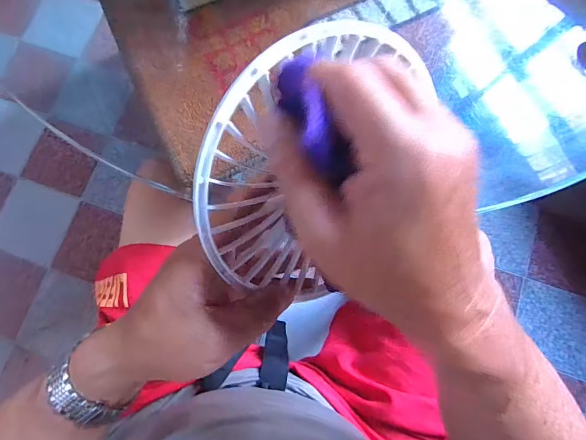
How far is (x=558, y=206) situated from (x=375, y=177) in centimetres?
129.7

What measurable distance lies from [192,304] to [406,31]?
323 mm

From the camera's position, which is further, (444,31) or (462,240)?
(444,31)

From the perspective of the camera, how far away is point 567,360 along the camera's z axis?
0.89 meters

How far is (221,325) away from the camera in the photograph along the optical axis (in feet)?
0.72

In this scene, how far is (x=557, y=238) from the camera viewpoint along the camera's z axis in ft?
3.84

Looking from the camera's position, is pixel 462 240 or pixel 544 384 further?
pixel 544 384

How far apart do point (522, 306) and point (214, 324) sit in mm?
919

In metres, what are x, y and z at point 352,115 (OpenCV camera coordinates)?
(0.023, -0.043, 0.148)

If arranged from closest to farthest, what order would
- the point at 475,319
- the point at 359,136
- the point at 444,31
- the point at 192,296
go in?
the point at 359,136 < the point at 475,319 < the point at 192,296 < the point at 444,31

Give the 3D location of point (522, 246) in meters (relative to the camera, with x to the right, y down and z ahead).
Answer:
(0.545, 0.059, 0.940)

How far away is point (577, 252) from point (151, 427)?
1212 millimetres

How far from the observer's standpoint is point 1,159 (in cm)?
102.9

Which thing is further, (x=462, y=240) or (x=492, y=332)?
(x=492, y=332)

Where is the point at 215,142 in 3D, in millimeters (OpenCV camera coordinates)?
(-41, -41, 184)

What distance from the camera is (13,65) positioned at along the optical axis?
0.96 metres

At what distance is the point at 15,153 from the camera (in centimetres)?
105.0

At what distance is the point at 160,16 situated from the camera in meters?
0.39

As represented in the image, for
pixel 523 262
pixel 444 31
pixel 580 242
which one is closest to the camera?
pixel 444 31

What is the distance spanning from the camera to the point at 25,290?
911 millimetres

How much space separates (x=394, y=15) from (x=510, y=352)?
319 mm

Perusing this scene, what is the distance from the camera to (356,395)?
445mm

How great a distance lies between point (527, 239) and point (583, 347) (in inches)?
9.87
